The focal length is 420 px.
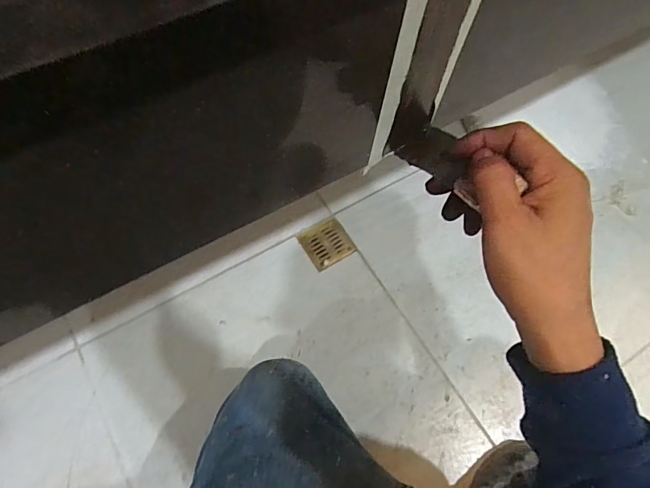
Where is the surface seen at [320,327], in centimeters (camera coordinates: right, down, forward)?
(-1.0, 17.4, 88.8)

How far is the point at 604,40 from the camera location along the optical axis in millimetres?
1379

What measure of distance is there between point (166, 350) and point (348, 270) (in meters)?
0.412

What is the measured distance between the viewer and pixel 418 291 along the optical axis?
3.083 ft

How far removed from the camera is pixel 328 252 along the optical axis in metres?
0.961

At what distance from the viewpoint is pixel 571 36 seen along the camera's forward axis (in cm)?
140.1

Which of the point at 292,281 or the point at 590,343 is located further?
the point at 292,281

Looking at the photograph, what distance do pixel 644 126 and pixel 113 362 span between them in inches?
57.53

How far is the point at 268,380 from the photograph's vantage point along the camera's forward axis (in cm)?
61.7

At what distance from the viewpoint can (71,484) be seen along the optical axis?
0.752m

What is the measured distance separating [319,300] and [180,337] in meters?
0.292

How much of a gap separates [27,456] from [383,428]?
0.646 metres

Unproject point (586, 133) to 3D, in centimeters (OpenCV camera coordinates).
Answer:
(65.2, -27.5, 106.0)

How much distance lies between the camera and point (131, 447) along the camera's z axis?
2.570ft

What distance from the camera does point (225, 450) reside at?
1.760ft

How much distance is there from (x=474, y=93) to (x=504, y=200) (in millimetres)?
1525

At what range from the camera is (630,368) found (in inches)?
34.28

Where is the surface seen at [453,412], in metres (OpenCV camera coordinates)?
(0.253, 0.332, 0.835)

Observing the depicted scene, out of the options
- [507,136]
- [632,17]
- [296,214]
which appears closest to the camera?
[507,136]

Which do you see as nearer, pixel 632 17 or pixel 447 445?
pixel 447 445

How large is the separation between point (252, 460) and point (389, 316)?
45.1cm

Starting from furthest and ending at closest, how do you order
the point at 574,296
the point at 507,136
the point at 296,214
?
the point at 296,214, the point at 507,136, the point at 574,296

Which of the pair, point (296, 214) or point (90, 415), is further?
point (296, 214)
